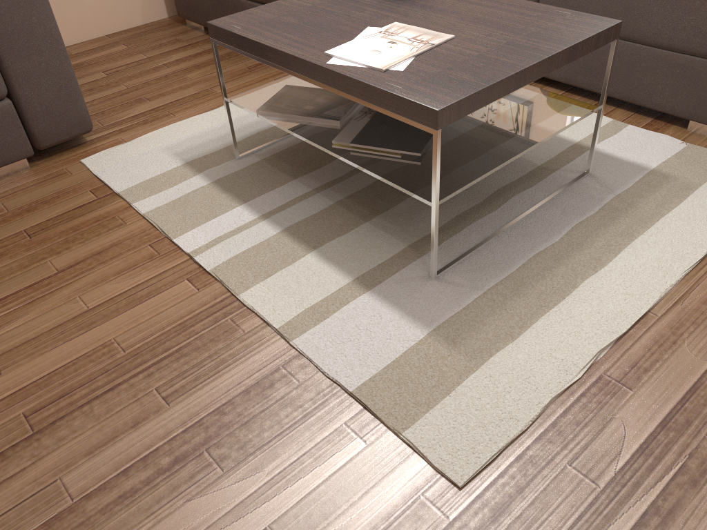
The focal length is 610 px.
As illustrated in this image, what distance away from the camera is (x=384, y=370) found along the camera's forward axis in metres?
1.59

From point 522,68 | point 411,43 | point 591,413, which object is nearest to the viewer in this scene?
point 591,413

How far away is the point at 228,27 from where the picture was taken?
6.95 ft

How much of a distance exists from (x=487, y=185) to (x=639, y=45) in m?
0.91

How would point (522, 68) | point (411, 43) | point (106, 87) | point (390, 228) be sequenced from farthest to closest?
point (106, 87) → point (390, 228) → point (411, 43) → point (522, 68)

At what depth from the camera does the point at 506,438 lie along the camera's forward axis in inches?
55.5

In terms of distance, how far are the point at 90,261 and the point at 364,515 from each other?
1.30 meters

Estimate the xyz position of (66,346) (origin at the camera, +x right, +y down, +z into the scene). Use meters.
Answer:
(-0.82, 0.23, 1.75)

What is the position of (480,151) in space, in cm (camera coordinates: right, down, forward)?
(40, -36, 192)

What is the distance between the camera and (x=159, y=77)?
10.9 feet

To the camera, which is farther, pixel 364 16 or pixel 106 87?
pixel 106 87

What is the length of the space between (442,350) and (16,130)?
1.97 m

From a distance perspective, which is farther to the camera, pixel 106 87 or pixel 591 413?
pixel 106 87

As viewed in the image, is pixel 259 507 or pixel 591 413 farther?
pixel 591 413

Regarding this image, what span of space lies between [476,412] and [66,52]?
7.08ft

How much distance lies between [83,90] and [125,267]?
65.7 inches

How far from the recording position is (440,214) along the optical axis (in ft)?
7.00

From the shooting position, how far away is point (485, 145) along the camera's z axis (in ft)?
6.39

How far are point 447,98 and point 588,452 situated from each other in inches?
36.0

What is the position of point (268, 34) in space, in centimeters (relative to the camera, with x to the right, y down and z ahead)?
(-28, -77, 204)

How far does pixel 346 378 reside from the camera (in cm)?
158

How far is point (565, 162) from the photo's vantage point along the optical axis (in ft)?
7.69

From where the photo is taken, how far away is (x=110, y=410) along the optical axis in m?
1.56
